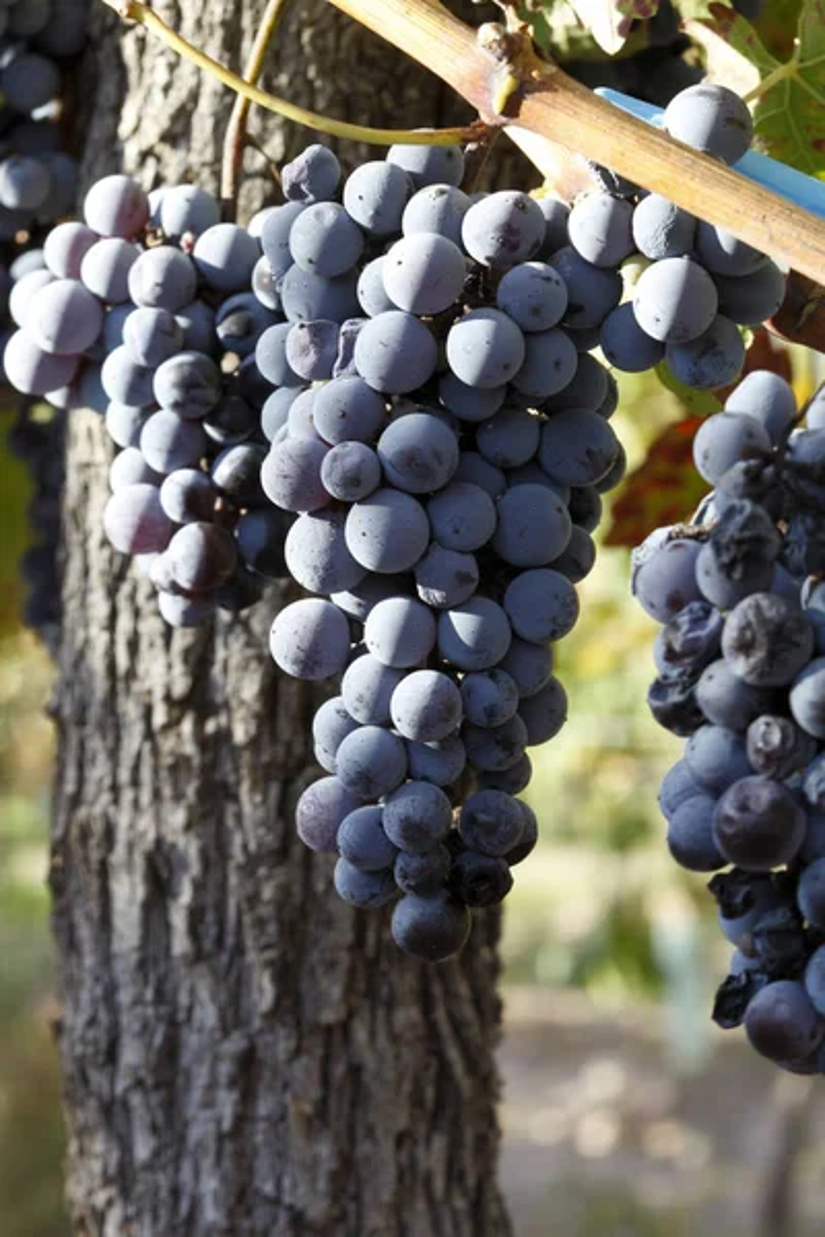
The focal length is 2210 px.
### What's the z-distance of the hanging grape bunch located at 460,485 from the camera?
About 422 mm from the camera.

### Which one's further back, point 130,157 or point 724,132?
The farther one is point 130,157.

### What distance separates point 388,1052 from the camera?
Close to 603 mm.

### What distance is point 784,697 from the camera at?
About 380 mm from the camera.

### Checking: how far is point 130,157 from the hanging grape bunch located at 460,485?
~193 mm

